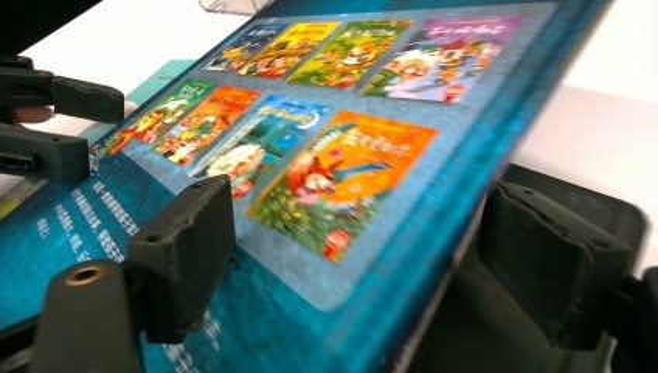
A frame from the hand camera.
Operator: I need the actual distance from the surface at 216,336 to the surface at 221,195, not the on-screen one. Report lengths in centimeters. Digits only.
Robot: 4
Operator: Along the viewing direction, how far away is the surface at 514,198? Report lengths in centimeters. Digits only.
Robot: 8
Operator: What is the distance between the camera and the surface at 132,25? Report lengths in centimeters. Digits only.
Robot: 38
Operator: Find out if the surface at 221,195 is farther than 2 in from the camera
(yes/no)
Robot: Yes
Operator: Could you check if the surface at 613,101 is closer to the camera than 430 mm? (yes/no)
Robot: Yes
